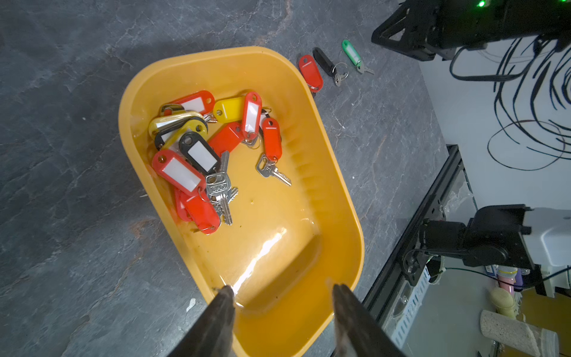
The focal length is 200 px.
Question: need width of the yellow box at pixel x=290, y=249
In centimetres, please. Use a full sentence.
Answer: The true width of the yellow box at pixel x=290, y=249 is 16.2 cm.

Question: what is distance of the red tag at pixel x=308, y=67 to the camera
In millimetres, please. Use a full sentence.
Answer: The red tag at pixel x=308, y=67 has a depth from the camera of 281 mm.

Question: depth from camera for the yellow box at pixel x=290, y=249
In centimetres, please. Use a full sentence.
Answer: In this image, the depth of the yellow box at pixel x=290, y=249 is roughly 24.9 cm.

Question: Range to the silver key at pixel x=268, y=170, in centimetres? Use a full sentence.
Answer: The silver key at pixel x=268, y=170 has a depth from the camera of 23.9 cm.

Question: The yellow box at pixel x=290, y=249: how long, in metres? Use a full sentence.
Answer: The longest side of the yellow box at pixel x=290, y=249 is approximately 0.247 m.

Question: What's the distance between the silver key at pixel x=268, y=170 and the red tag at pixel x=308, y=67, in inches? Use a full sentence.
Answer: Measured in 3D, the distance from the silver key at pixel x=268, y=170 to the red tag at pixel x=308, y=67 is 6.0 in.

